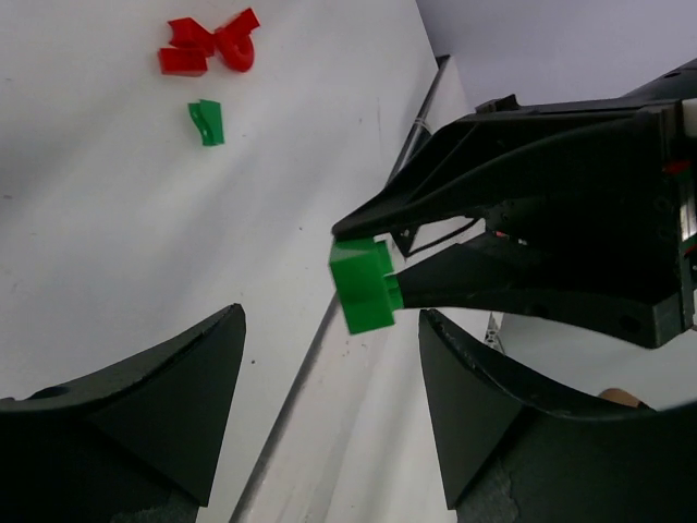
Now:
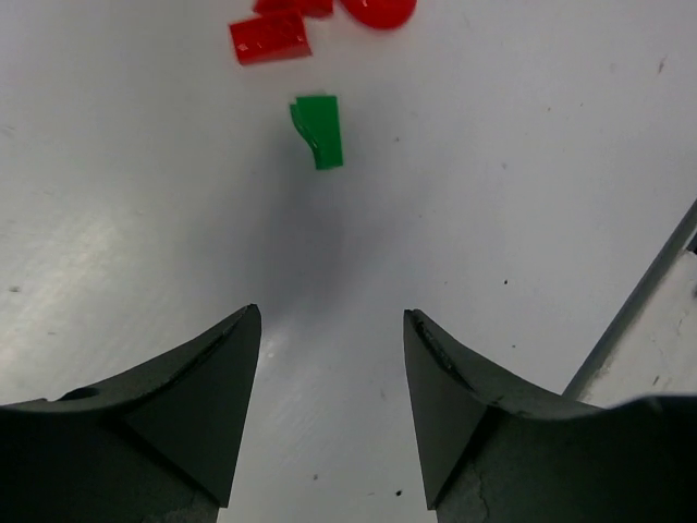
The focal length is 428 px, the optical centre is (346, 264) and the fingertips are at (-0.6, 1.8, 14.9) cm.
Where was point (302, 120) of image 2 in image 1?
[202, 111]
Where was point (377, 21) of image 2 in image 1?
[236, 66]
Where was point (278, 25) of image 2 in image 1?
[190, 56]
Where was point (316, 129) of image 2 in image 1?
[209, 118]
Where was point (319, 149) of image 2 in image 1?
[211, 131]
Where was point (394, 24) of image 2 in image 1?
[245, 70]
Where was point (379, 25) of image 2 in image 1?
[236, 68]
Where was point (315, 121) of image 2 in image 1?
[209, 114]
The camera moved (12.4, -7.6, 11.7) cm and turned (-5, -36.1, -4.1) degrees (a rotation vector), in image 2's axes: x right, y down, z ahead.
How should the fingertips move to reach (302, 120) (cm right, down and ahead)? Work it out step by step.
Match in image 1: (202, 111)
Lens distortion: small
Corrected for the turn = (202, 111) rotated by (5, 36.1, 4.1) degrees = (494, 66)
Shift in x = 494 - 302 = 192 px
Pixels from centre = 494 - 346 = 148 px
Depth = (focal length * move right - pixels from centre * move ahead) / shift = (428 * 12.4 - 148 * 11.7) / 192 = (5307.2 - 1731.6) / 192 = 3575.6 / 192 = 18.6 cm
Right of the camera = (x - centre x) * depth / focal length = (302 - 346) * 18.6 / 428 = -1.9 cm
Down from the camera = (y - centre y) * depth / focal length = (120 - 264) * 18.6 / 428 = -6.3 cm
From the fingertips = (right, down, depth) - fingertips = (-1.9, -6.3, 18.6) - (-0.6, 1.8, 14.9) = (-1.3, -8.1, 3.7) cm
If I closed now, would that point be between the fingertips? no
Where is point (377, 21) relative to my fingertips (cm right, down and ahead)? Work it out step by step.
Match in image 1: (236, 66)
Lens distortion: small
Corrected for the turn = (236, 66) rotated by (5, 36.1, 4.1) degrees = (536, 8)
Shift in x = 536 - 377 = 159 px
Pixels from centre = 536 - 346 = 190 px
Depth = (focal length * move right - pixels from centre * move ahead) / shift = (428 * 12.4 - 190 * 11.7) / 159 = (5307.2 - 2223) / 159 = 3084.2 / 159 = 19.4 cm
Right of the camera = (x - centre x) * depth / focal length = (377 - 346) * 19.4 / 428 = 1.4 cm
Down from the camera = (y - centre y) * depth / focal length = (21 - 264) * 19.4 / 428 = -11.0 cm
From the fingertips = (right, down, depth) - fingertips = (1.4, -11.0, 19.4) - (-0.6, 1.8, 14.9) = (2.0, -12.8, 4.5) cm
If I closed now, would that point be between the fingertips? no
